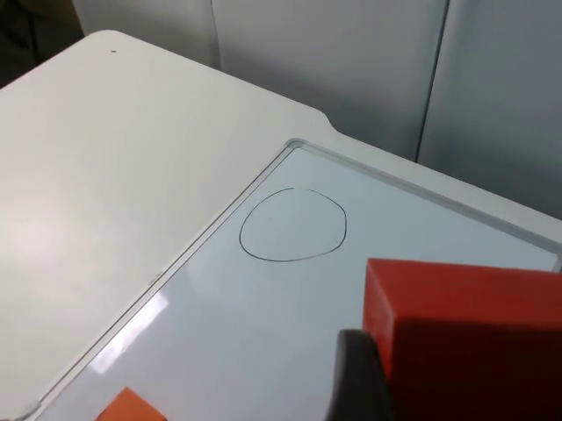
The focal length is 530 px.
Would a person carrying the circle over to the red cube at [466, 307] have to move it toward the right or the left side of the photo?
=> Right.
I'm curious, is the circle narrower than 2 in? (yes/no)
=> No.
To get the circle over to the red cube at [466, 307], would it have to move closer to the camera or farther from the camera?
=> Closer.
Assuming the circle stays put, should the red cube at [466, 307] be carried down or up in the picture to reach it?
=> Up.
